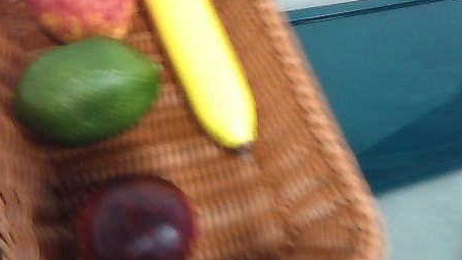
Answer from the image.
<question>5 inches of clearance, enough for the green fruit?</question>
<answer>yes</answer>
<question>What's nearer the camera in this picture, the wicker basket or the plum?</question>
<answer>the plum</answer>
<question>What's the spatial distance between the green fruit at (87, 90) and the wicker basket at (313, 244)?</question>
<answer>6.2 inches</answer>
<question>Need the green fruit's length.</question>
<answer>3.3 inches</answer>
